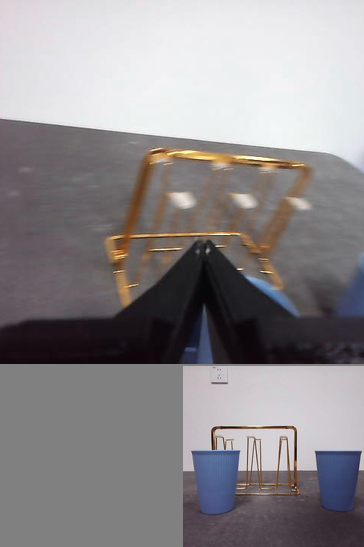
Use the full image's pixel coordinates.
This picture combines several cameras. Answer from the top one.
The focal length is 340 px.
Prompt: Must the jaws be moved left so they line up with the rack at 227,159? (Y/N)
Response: N

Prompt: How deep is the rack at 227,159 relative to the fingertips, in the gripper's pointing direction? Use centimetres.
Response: roughly 25.5 cm

